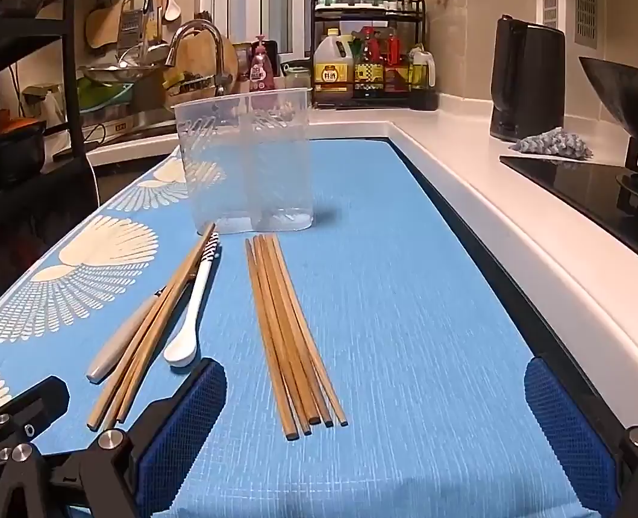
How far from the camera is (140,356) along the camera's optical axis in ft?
0.753

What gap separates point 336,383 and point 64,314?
0.266 m

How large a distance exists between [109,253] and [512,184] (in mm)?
474

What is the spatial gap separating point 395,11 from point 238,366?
50.83 inches

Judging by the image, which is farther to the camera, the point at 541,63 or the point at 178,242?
the point at 541,63

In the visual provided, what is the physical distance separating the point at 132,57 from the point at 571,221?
4.995ft

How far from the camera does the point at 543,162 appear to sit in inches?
17.61

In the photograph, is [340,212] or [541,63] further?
[541,63]

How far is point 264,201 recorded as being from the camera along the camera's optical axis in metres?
0.407

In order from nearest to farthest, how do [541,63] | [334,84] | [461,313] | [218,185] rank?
[461,313] < [218,185] < [541,63] < [334,84]

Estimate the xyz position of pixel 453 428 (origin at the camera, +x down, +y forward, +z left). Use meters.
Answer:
(0.092, 0.174, -0.069)

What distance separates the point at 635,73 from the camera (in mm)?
230

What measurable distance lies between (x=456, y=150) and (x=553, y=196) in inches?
8.44

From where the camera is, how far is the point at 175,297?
284 millimetres

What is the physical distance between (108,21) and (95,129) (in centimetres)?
54.3

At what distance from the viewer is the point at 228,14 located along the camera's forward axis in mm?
1271

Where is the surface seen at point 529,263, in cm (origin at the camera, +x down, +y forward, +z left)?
(0.3, 23.5, -15.0)

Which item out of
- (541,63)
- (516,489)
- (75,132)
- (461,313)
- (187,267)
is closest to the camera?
(516,489)

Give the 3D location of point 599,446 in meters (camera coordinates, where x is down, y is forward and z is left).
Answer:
(0.043, 0.057, -0.061)

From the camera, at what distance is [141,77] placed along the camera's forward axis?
3.745ft

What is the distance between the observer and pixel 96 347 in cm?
25.1

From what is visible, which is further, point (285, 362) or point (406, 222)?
point (406, 222)

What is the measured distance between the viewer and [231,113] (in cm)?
35.9
